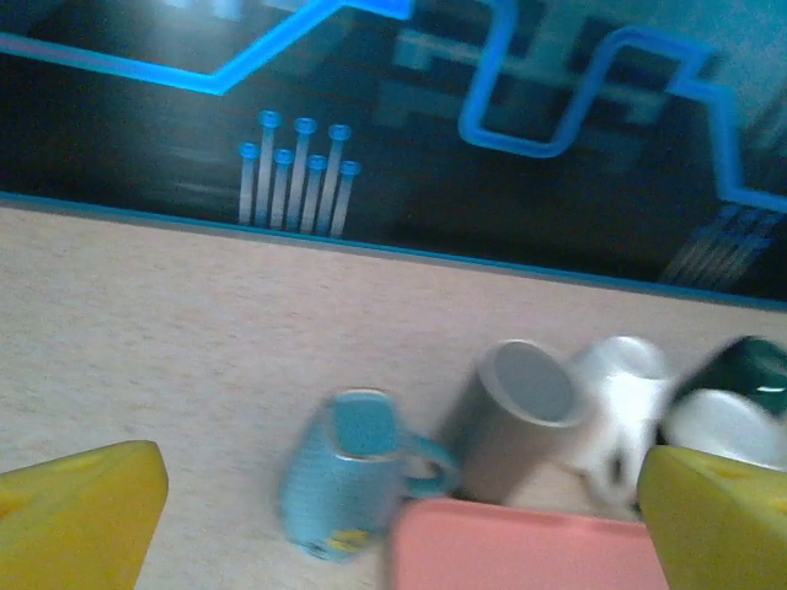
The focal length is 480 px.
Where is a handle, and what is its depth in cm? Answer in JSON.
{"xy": [612, 478], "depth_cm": 38.4}
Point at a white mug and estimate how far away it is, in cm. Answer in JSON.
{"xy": [624, 374], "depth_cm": 35.8}
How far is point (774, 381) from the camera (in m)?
0.407
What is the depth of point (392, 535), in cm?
33.2
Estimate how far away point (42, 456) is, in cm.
31.5
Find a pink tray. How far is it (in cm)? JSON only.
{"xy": [451, 543], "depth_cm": 33.7}
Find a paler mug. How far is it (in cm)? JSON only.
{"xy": [346, 482], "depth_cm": 26.4}
